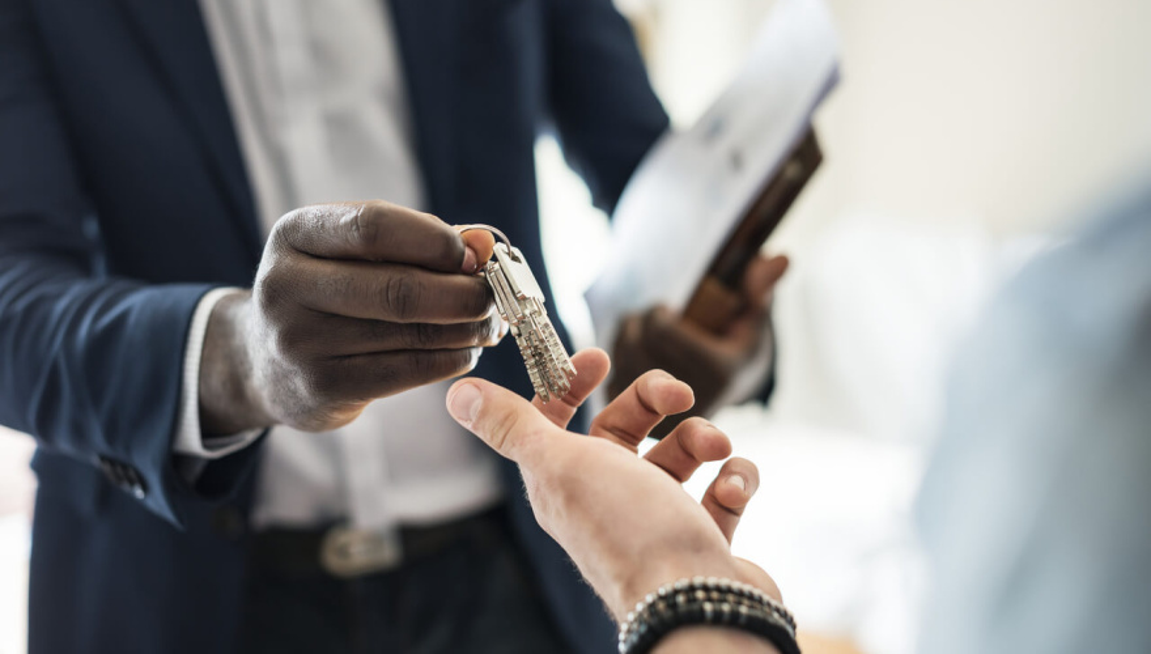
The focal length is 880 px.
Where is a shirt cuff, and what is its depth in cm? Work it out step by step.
Location: (192, 391)
Endpoints: (204, 294), (204, 458)
Size in pixels = 458 - 294 = 164 px
True size ≈ 7.1 cm
Distance = focal length × true size / size in pixels = 880 × 7.1 / 164 = 38.1 cm
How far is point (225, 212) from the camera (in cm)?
44.9
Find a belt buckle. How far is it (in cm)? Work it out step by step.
Location: (360, 551)
Endpoints: (319, 553), (402, 550)
Size in pixels = √((402 - 319)² + (553 - 550)²) = 83 px
True size ≈ 4.8 cm
Distance = focal length × true size / size in pixels = 880 × 4.8 / 83 = 50.9 cm
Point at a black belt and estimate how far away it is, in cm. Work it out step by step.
Location: (362, 547)
Endpoints: (253, 557), (504, 529)
Size in pixels = √((504 - 253)² + (557 - 529)²) = 253 px
True size ≈ 14.7 cm
Distance = focal length × true size / size in pixels = 880 × 14.7 / 253 = 51.1 cm
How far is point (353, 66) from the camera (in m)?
0.46
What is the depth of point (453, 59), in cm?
48.0
